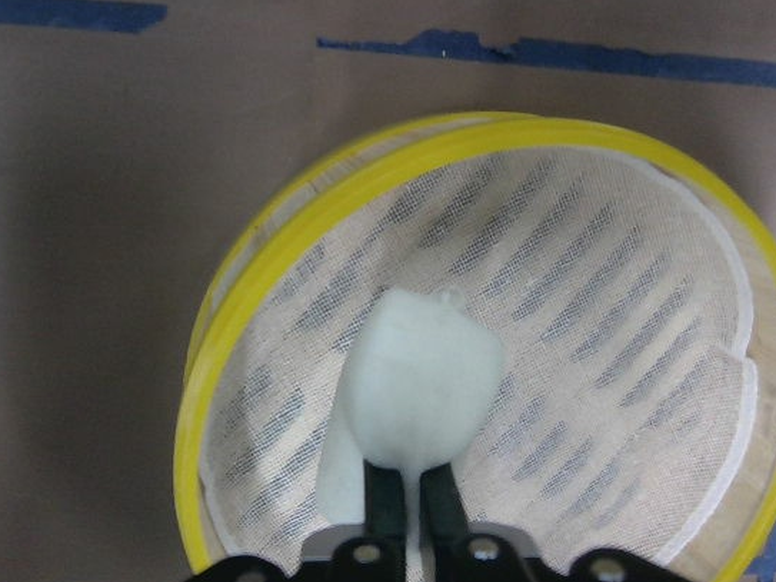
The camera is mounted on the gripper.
gripper move toward the white bun at (422, 375)	0.003 m right, 0.033 m up, 0.006 m back
